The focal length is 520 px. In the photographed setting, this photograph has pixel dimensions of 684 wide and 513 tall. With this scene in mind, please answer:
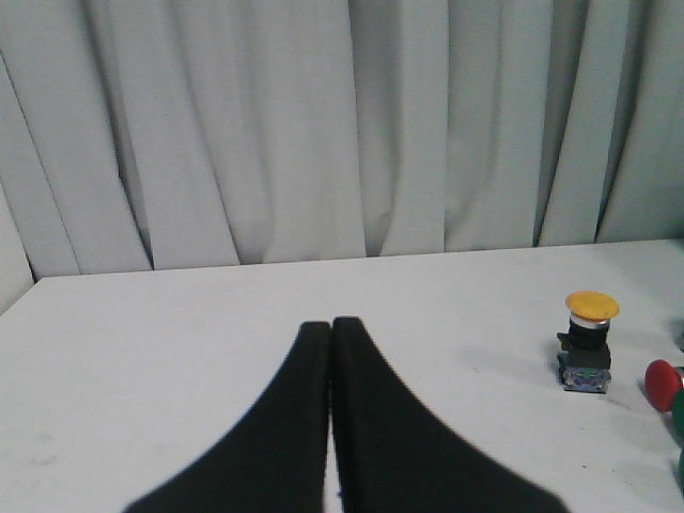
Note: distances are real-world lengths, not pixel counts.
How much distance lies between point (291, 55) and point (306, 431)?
1.752 feet

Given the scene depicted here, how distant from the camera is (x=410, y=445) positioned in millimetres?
70

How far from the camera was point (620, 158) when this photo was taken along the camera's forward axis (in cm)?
64.0

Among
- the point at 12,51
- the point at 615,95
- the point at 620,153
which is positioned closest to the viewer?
the point at 12,51

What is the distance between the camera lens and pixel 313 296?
0.591m

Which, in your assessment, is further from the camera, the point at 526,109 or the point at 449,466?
the point at 526,109

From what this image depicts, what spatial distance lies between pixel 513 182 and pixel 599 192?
0.108 m

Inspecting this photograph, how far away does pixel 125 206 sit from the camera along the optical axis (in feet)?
2.061

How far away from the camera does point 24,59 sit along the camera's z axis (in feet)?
1.774

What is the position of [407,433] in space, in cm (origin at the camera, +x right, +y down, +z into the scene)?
(0.9, 2.8, 7.3)

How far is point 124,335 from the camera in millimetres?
534

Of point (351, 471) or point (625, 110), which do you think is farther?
point (625, 110)

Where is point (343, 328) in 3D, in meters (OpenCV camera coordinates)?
(0.000, 0.020, 0.111)

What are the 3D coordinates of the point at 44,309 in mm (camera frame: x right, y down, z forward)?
(-333, 86, 591)

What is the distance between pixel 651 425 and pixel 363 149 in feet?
1.282

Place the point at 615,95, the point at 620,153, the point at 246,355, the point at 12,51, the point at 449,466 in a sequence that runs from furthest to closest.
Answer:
the point at 620,153 → the point at 615,95 → the point at 12,51 → the point at 246,355 → the point at 449,466

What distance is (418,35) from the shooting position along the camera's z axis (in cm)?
54.9

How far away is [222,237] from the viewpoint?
0.650m

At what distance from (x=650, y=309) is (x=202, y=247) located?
507mm

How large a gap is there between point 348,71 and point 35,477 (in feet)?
1.492

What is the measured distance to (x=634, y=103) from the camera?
0.613 meters

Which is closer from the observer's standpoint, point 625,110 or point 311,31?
point 311,31

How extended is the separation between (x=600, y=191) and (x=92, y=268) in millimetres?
636
